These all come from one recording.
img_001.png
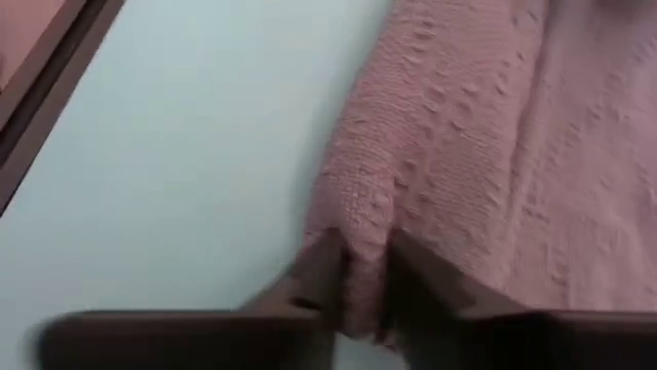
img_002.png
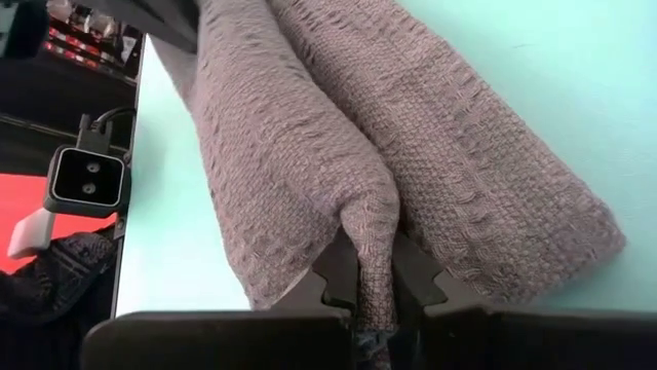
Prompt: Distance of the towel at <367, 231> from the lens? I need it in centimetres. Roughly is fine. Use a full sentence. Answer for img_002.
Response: Seen from the camera, the towel at <367, 231> lies at a depth of 9 cm.

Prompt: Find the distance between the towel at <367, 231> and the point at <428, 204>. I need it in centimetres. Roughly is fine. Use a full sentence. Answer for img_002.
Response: The vector from the towel at <367, 231> to the point at <428, 204> has a length of 3 cm.

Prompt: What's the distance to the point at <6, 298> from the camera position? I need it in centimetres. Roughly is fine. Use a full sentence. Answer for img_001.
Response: From the lens, the point at <6, 298> is about 9 cm away.

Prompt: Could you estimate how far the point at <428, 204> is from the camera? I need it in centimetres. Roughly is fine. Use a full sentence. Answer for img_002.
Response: Seen from the camera, the point at <428, 204> lies at a depth of 11 cm.

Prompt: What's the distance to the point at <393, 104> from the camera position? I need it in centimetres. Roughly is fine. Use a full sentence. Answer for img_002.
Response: The point at <393, 104> appears at a camera distance of 13 cm.

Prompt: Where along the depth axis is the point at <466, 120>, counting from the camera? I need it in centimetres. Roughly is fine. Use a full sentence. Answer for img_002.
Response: Looking through the camera, the point at <466, 120> is about 12 cm away.

